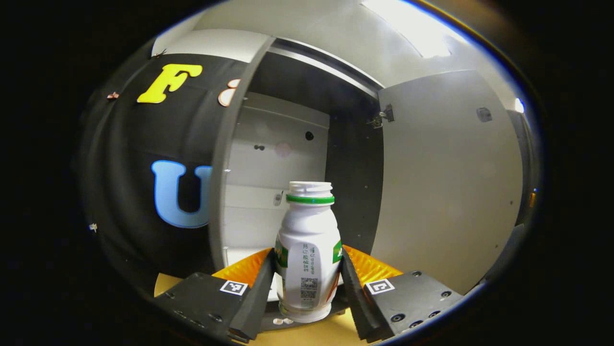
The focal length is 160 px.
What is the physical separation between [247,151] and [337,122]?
1.167ft

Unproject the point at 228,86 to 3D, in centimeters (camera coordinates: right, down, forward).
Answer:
(-39.6, -51.5, 58.6)

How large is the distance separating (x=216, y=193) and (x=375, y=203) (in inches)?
14.09

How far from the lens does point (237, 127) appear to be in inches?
17.61

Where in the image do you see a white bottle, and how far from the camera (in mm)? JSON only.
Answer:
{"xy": [308, 240], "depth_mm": 96}

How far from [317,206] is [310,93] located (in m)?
0.47

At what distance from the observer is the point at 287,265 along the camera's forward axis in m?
0.10

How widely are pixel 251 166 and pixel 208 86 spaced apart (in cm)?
55.9

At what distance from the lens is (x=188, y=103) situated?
0.47 metres

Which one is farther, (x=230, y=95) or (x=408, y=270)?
(x=230, y=95)

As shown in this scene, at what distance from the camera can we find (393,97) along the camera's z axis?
12.61 inches

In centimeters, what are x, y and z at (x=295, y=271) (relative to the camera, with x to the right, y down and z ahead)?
(-0.7, 8.3, 9.5)

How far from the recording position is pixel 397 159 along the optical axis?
317 millimetres

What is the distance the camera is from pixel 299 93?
44.6 centimetres

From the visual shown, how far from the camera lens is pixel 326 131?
1.968 ft

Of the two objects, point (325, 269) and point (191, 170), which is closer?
point (325, 269)

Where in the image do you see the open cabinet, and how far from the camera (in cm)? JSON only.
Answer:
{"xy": [273, 167], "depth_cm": 49.7}

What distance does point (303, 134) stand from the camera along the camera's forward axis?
0.55m

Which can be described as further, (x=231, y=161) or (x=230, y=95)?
(x=230, y=95)

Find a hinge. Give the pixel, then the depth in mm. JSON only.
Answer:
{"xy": [381, 117], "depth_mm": 360}
